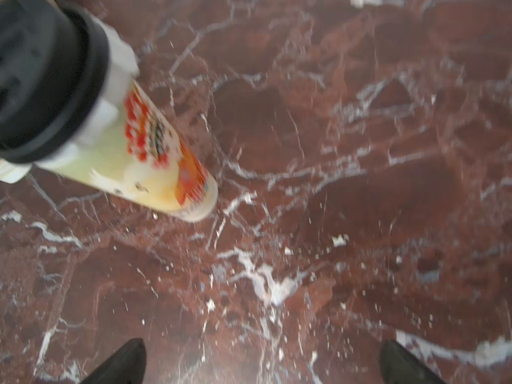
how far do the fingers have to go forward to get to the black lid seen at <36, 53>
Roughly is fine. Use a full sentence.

The approach depth from the fingertips to the black lid seen at <36, 53> is about 0.07 m.

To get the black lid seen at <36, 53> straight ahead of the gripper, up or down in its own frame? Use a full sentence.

In the end effector's frame, the vertical direction toward the black lid seen at <36, 53> is up.

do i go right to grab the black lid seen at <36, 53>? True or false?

False.

